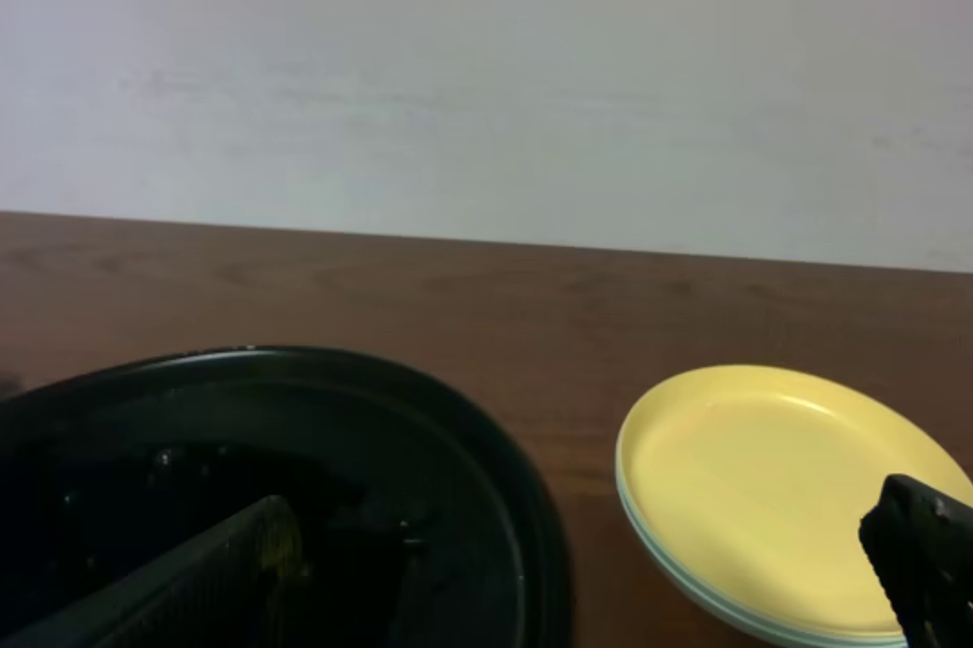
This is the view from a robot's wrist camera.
Operator: Does the yellow plate at (761, 450) appear on the left or right relative to the tool tip? Tell me briefly.
Robot: Right, as far as I can tell.
Operator: If we only count the gripper's forward direction, how far is the yellow plate at (761, 450) from the fingertips? Tell me briefly.
Robot: Roughly 215 millimetres ahead of the tips.
